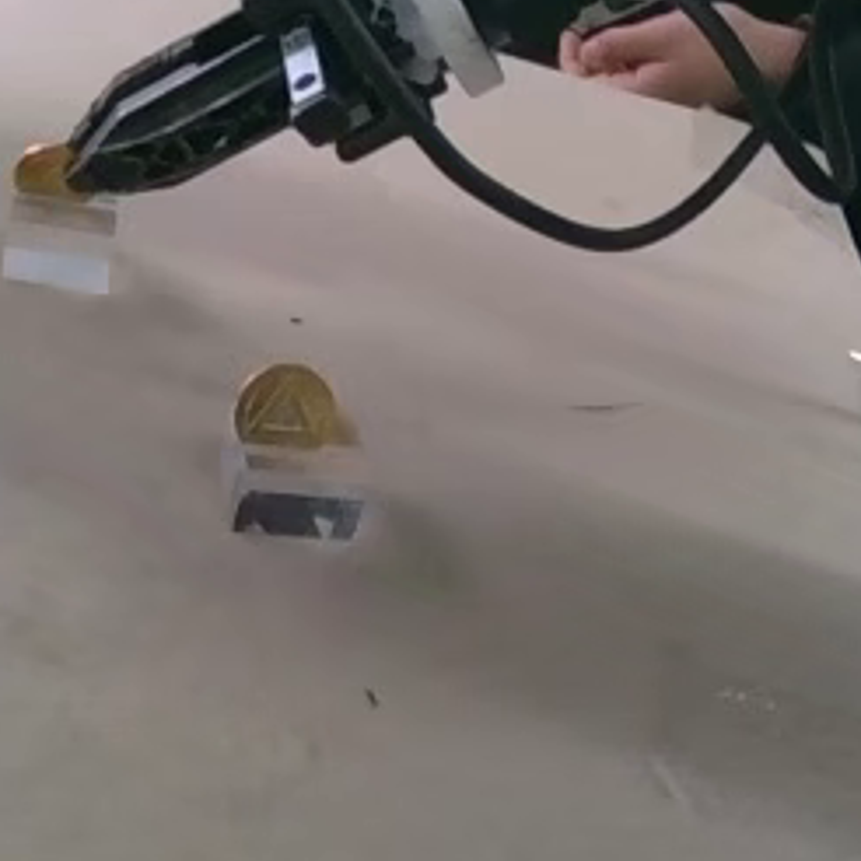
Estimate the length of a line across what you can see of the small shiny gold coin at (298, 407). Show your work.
Real size ≈ 2.3 cm
Endpoints: (236, 407), (337, 407)
Size in the image = 337 - 236 = 101 px
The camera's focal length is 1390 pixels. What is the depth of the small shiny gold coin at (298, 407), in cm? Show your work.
Distance = focal length * real size / size in the image = 1390 * 2.3 / 101 = 31.7 cm
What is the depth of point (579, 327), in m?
0.429
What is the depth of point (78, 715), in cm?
25.1
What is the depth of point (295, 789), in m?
0.249
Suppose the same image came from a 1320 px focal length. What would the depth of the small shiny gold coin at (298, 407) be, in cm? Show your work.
Distance = focal length * real size / size in the image = 1320 * 2.3 / 101 = 30.1 cm
